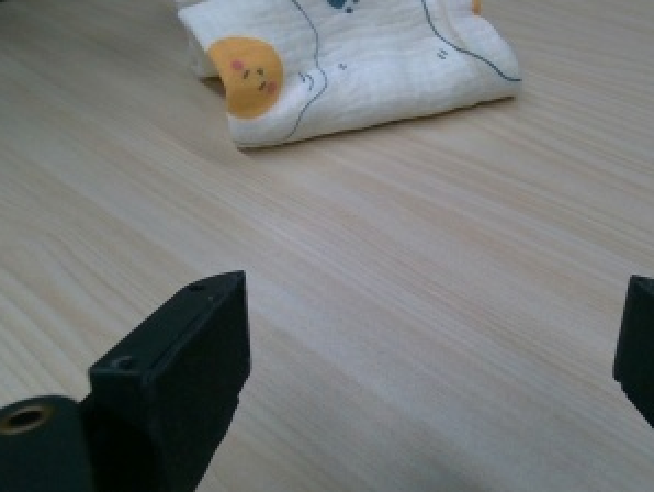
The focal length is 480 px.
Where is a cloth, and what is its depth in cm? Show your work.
Position in the image: (350, 58)
Edges: (198, 73), (521, 73)
Size in pixels = 521 - 198 = 323 px
Physical size ≈ 16.2 cm
Depth = focal length × physical size / size in pixels = 480 × 16.2 / 323 = 24.1 cm
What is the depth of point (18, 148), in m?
0.212
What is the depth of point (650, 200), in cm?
20.4
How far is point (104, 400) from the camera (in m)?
0.065
